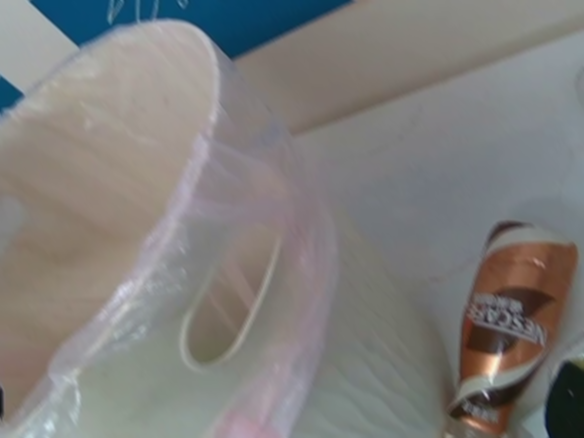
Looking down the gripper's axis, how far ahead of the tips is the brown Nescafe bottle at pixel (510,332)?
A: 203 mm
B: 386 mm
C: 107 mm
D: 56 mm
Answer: A
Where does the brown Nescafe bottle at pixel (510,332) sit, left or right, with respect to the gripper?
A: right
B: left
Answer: A
